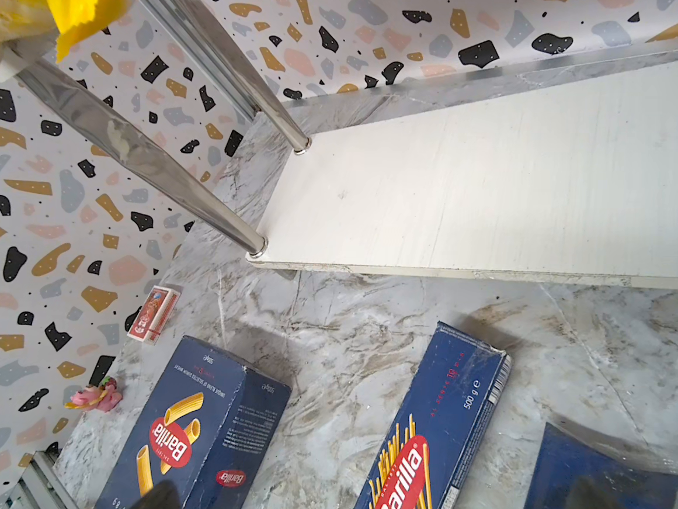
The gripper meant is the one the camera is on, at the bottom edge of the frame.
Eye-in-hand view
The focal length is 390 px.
how much distance between gripper fingers and the narrow dark-blue Barilla box at pixel (198, 442)
No need to be exact. Spell it out.
Thirty-six centimetres
